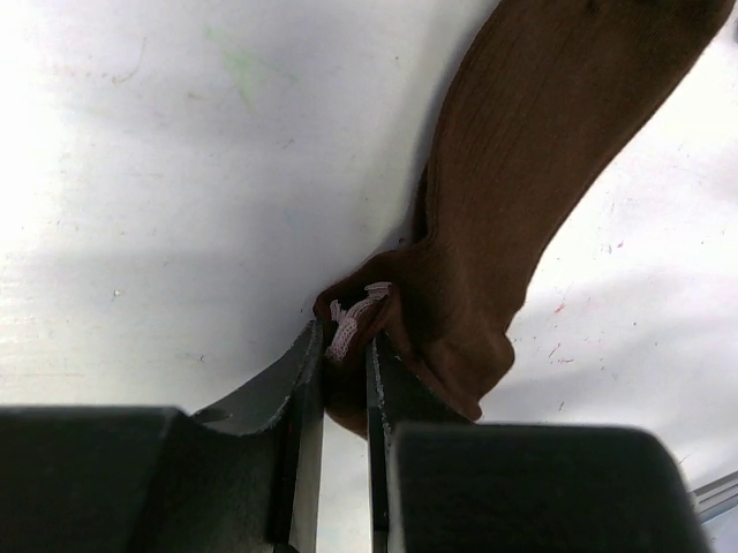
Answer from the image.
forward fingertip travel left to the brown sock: 6 cm.
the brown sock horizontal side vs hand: Right.
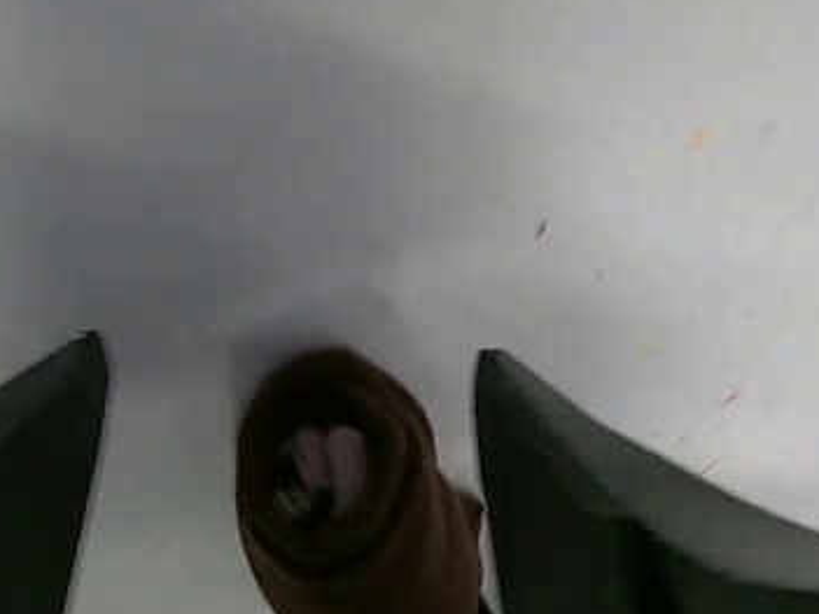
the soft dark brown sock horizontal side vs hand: Right.
